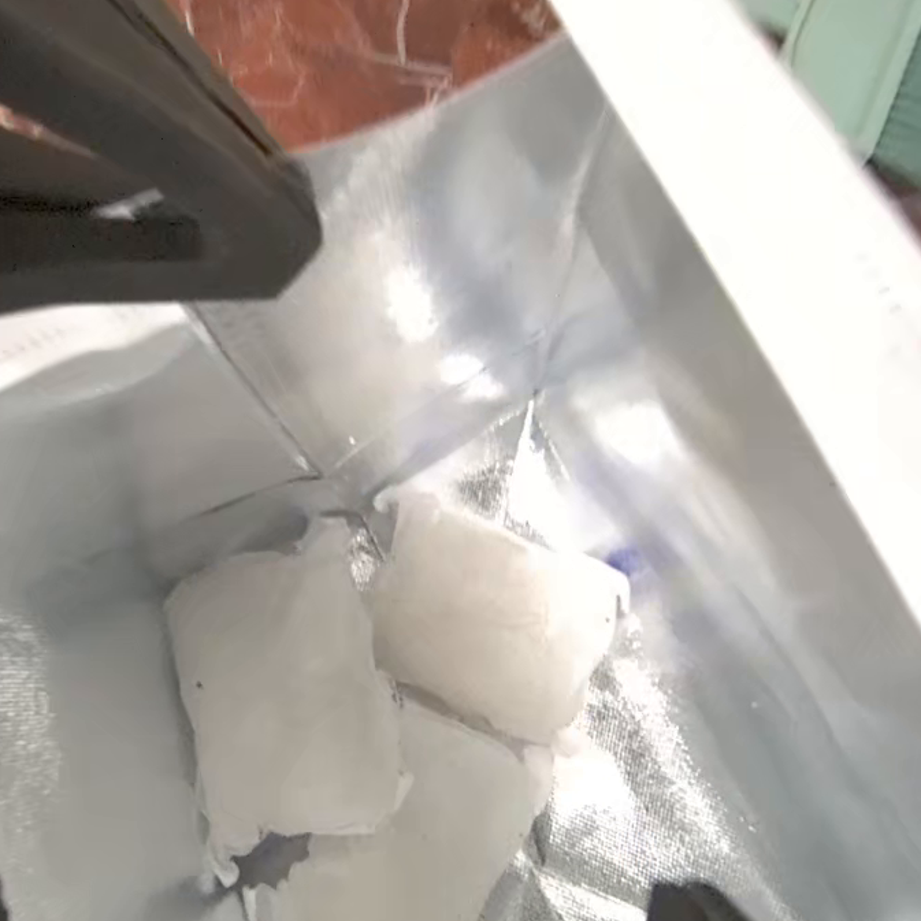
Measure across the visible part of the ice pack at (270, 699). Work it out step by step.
Real span ≈ 7.4 cm
Endpoints: (187, 722), (383, 670)
Apparent span = √((383 − 187)² + (722 − 670)²) = 203 px
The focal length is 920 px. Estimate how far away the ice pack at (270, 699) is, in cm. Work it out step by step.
Depth = focal length × real span / apparent span = 920 × 7.4 / 203 = 33.5 cm
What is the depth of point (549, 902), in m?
0.310
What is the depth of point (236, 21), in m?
0.463
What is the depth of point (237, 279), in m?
0.140
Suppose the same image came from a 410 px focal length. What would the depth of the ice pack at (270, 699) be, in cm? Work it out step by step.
Depth = focal length × real span / apparent span = 410 × 7.4 / 203 = 14.9 cm
